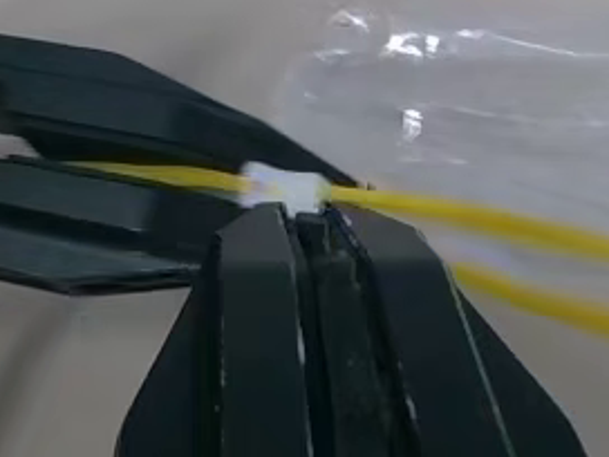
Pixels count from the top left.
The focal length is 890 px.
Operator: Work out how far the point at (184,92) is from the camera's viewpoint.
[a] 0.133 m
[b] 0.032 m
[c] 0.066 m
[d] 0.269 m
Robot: [a] 0.133 m
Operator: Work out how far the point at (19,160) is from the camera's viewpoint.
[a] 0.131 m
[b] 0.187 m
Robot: [a] 0.131 m
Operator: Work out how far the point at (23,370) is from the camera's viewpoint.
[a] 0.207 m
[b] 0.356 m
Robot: [a] 0.207 m
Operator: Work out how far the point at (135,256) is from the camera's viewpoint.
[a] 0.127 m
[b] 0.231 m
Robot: [a] 0.127 m
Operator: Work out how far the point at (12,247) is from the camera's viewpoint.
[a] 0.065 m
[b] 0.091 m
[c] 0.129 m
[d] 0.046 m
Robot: [c] 0.129 m
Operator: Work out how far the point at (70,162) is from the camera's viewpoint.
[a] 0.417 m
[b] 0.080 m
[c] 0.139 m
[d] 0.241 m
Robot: [c] 0.139 m
